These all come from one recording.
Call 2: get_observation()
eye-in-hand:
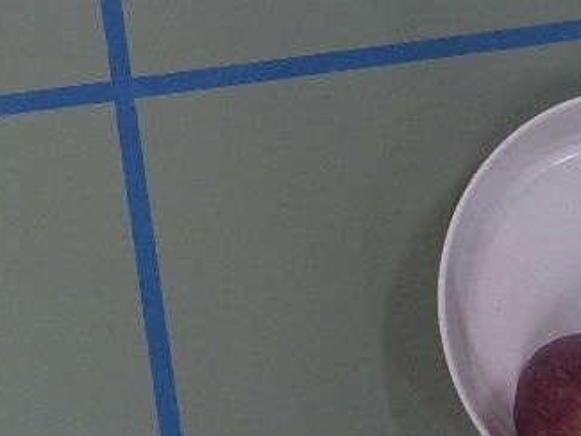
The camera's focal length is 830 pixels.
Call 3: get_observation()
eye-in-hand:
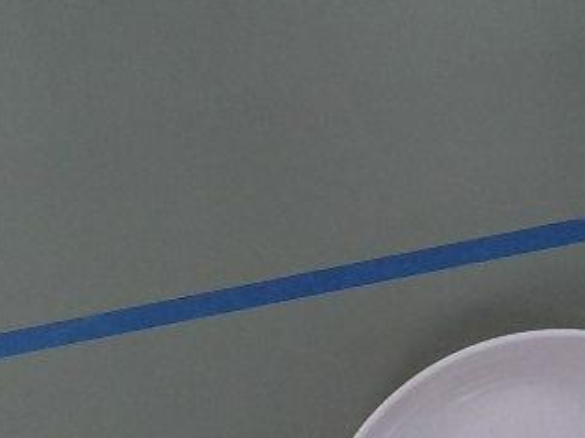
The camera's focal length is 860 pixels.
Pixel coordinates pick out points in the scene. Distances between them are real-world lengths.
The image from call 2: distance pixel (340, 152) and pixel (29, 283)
approx. 162 mm
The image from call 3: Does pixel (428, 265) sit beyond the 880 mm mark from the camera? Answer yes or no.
no
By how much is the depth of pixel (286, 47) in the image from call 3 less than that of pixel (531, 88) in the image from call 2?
59 mm
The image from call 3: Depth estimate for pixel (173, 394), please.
approx. 355 mm
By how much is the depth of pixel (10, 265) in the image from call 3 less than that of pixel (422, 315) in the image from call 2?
55 mm
